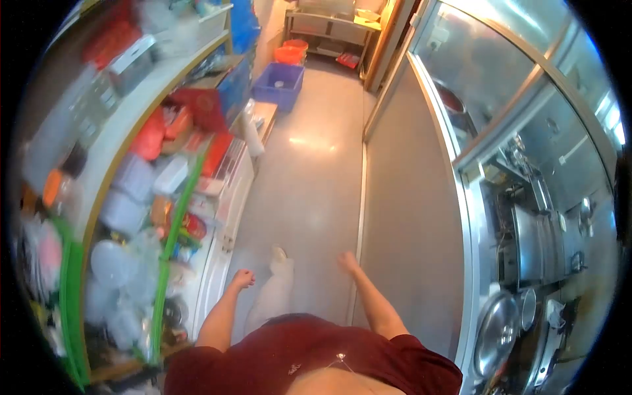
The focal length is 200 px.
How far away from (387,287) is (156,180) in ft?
4.913

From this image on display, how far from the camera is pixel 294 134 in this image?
1831 millimetres

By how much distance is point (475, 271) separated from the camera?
399mm

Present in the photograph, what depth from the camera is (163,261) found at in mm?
417

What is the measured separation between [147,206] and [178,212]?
14.1 cm

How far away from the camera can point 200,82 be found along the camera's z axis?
0.525 m

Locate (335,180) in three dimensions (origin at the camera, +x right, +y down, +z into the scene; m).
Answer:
(0.112, -0.121, 1.618)

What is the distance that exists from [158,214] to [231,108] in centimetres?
46.4

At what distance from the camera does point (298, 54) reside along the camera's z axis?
199.3cm

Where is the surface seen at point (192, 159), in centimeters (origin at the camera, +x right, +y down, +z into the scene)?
(-43.4, -12.4, 57.6)

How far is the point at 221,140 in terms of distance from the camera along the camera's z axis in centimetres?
91.4

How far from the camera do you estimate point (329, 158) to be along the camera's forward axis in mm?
1719

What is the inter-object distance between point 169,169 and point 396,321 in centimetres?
79.1

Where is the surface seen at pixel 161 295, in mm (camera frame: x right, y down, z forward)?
(-452, 283, 386)

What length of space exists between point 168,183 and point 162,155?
0.114 m

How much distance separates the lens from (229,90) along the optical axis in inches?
22.70

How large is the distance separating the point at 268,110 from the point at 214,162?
35.33 inches

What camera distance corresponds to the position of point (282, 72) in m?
1.996
